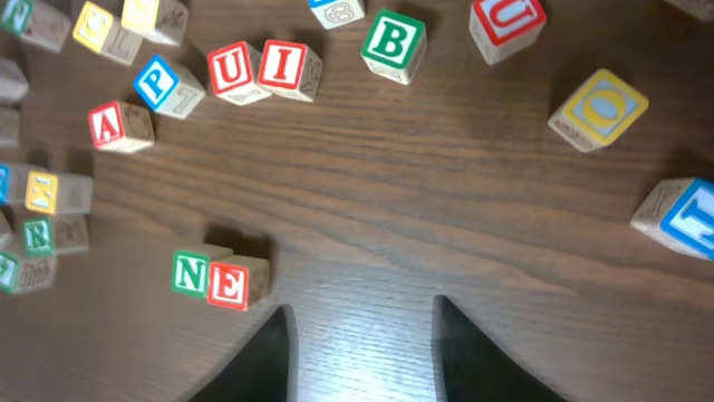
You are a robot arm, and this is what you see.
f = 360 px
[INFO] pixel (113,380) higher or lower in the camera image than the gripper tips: lower
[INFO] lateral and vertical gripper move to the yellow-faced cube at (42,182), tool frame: 24.6 cm left; 3.4 cm down
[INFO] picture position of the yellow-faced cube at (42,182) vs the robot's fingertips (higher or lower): higher
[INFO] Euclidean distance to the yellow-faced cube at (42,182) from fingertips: 31.2 cm
